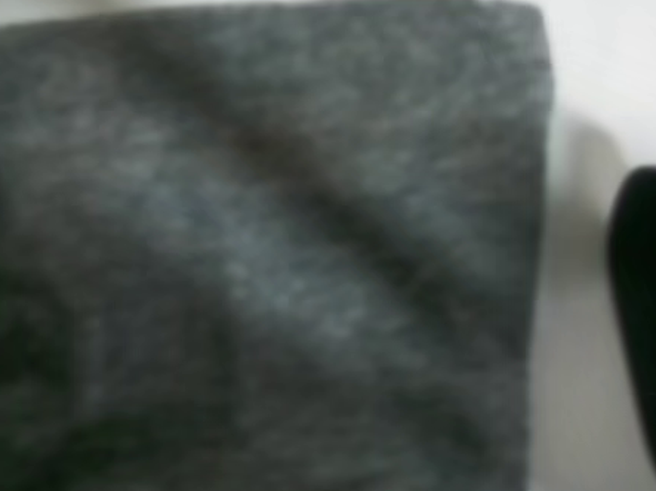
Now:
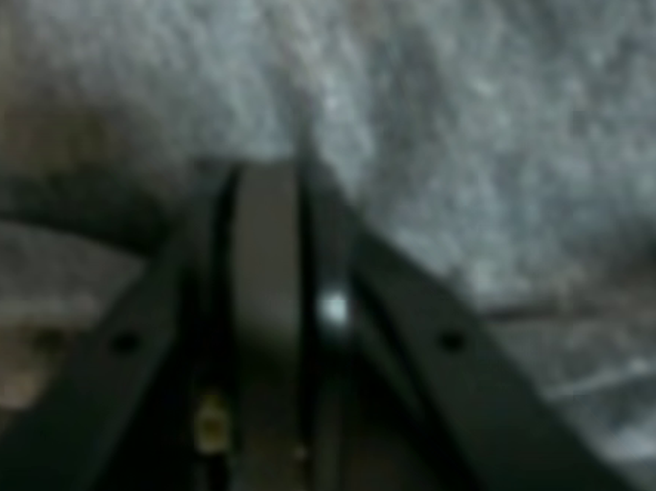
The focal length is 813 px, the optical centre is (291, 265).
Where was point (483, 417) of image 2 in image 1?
on the gripper
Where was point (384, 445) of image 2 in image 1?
on the gripper
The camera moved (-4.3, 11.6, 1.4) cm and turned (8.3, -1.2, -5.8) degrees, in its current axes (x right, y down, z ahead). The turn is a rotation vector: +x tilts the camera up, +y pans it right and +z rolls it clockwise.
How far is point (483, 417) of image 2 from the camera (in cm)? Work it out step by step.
Same point in image 1: it moves with the camera, so can't triangulate
Depth ≈ 7.3 cm
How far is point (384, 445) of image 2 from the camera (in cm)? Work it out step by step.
Same point in image 1: it moves with the camera, so can't triangulate
Depth ≈ 8.8 cm
